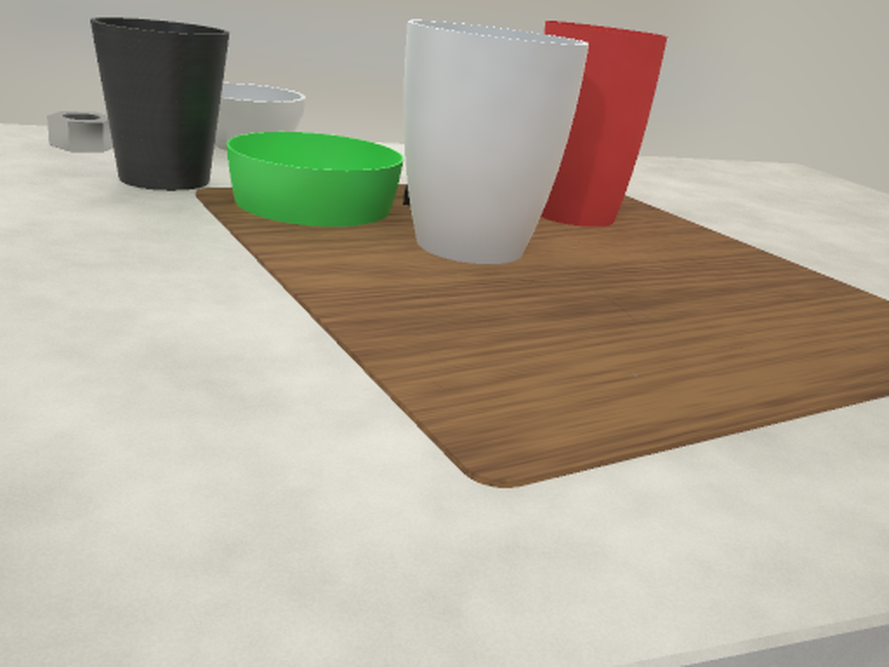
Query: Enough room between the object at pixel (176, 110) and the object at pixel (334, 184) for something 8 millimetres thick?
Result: yes
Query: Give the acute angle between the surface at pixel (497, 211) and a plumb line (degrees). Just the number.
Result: 12
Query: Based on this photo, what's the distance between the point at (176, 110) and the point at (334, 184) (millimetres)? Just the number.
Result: 107
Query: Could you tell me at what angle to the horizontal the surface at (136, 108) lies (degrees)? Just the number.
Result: 83
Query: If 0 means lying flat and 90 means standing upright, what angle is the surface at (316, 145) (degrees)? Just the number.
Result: 84
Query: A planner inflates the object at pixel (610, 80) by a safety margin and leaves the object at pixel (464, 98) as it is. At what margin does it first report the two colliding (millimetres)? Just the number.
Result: 39
